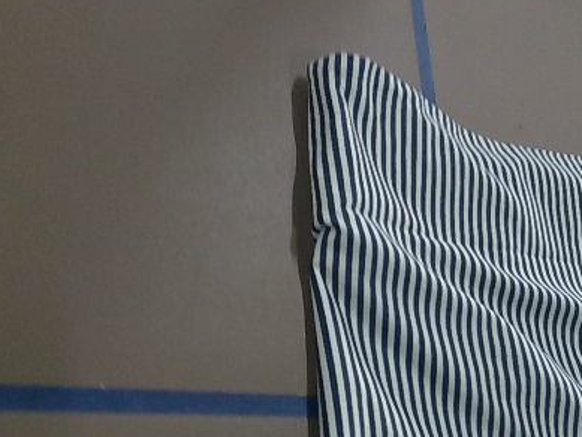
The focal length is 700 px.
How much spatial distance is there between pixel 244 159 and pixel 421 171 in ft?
0.341

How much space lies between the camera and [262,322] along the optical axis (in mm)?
312

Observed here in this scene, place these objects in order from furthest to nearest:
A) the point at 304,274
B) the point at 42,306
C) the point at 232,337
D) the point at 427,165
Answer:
the point at 427,165, the point at 304,274, the point at 232,337, the point at 42,306

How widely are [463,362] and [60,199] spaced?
0.206m

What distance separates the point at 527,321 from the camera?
38.0cm

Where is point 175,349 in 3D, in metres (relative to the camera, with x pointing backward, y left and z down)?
(-0.289, 0.047, 0.054)

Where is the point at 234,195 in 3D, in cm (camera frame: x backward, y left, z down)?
(-33.2, 2.6, -1.1)

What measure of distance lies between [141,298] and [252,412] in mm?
66

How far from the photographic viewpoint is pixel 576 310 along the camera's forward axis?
0.397 metres

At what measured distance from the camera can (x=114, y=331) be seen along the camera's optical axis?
0.923ft

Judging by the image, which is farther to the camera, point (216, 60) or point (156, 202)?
point (216, 60)

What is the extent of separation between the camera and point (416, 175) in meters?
0.383

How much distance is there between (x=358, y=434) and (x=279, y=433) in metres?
0.037

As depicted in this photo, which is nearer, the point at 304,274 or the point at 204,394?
the point at 204,394

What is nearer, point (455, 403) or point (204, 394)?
point (204, 394)

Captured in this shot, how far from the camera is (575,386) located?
370 mm

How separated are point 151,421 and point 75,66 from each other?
15.9 cm

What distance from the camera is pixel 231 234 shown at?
0.323m

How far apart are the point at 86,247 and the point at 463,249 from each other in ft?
0.649

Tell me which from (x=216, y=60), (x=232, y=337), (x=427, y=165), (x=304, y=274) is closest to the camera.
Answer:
(x=232, y=337)

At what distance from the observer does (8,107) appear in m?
0.301

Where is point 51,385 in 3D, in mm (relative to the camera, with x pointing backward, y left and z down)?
(-264, 89, 62)

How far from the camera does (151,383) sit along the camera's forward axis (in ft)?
0.916
